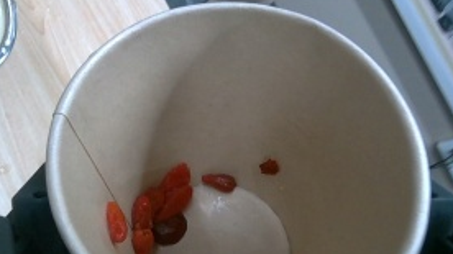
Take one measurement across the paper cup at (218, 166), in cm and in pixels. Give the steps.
True size ≈ 7.3 cm
Opposite edges: (46, 166), (427, 166)
Size in the image = 427 - 46 = 381 px
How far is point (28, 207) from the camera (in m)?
0.072
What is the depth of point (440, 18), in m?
1.216
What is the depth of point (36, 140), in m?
0.275
